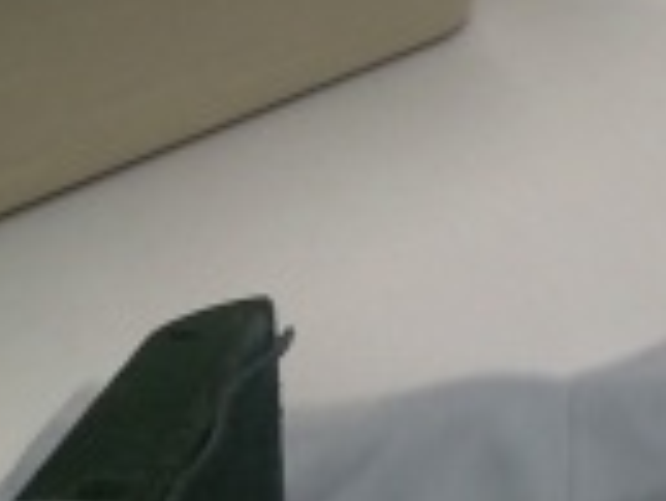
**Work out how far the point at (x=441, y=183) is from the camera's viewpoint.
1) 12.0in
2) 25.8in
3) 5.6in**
1)

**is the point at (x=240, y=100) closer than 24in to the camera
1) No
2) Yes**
2)

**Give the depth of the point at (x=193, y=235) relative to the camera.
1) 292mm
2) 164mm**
1)

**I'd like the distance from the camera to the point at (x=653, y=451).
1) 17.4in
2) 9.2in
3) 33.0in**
2)

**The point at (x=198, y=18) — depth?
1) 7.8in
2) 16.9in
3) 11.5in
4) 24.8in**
3)

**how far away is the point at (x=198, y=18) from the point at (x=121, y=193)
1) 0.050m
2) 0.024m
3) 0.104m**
1)

